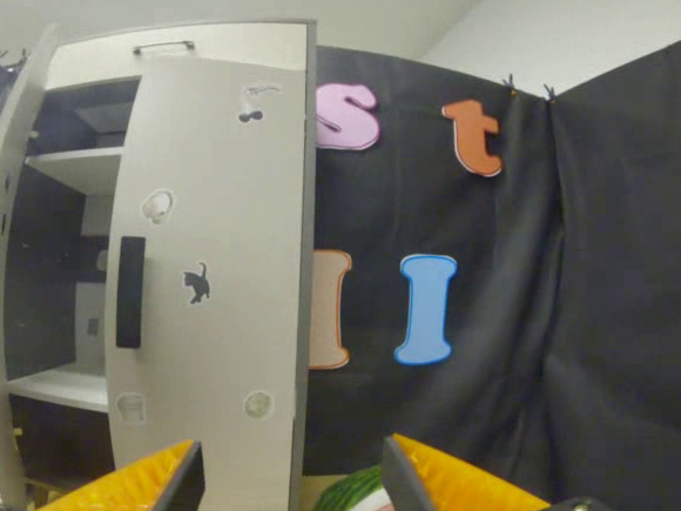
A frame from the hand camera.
> Is pixel (521, 475) in excess of 2000 millimetres from the lens?
no
> Looking at this photo, what's the depth of pixel (349, 12)?
1761 millimetres
> Camera-to-pixel (55, 273) range?
603 millimetres
> Length of the straight line joining pixel (410, 290) and pixel (418, 337)?
141 millimetres
> Does pixel (418, 337) appear closer to the camera than pixel (127, 283) in this picture?
no
> Nearer to camera: pixel (410, 290), or pixel (129, 368)?
pixel (129, 368)
